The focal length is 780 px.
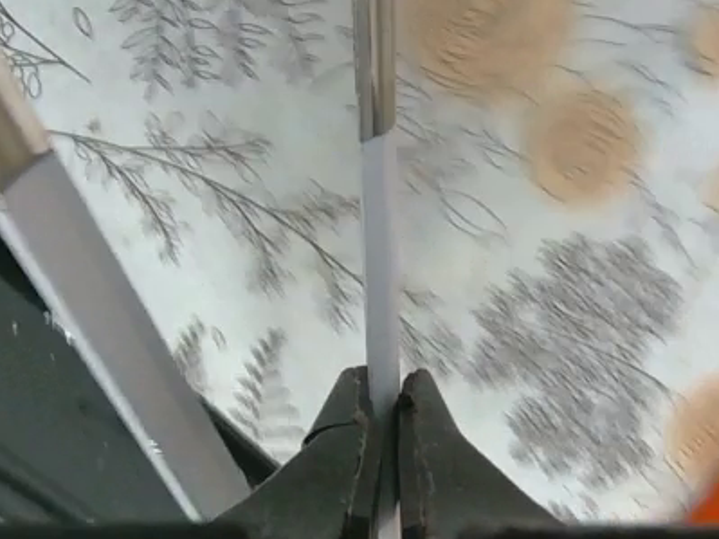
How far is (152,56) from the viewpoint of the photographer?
16.7cm

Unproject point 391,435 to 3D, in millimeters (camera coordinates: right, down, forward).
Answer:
(5, 24, 110)

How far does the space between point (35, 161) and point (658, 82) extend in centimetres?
13.8

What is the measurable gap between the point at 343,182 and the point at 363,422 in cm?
8.3

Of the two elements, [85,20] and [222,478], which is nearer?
[85,20]

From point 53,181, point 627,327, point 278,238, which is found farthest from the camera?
point 627,327

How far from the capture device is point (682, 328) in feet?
0.692

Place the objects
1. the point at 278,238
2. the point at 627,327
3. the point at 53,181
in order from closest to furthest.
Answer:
the point at 53,181
the point at 278,238
the point at 627,327

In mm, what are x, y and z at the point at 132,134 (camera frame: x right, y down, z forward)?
(-50, -30, 174)

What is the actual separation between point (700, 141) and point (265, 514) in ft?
0.500

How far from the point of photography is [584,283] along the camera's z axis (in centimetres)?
20.2

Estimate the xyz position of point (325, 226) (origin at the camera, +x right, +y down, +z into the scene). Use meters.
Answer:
(-0.008, -0.010, 0.188)

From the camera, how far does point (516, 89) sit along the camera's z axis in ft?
0.582

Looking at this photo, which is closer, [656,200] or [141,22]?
[141,22]

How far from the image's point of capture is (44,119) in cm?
17.1

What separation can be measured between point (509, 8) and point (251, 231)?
0.254 feet

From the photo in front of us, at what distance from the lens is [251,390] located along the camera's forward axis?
0.207 m

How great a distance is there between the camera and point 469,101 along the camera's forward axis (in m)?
0.178

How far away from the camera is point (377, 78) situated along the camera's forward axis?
172 millimetres

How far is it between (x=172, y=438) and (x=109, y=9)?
9.7 centimetres

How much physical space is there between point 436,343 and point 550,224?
4.3 cm

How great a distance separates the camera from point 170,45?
0.167 m

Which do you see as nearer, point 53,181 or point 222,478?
point 53,181
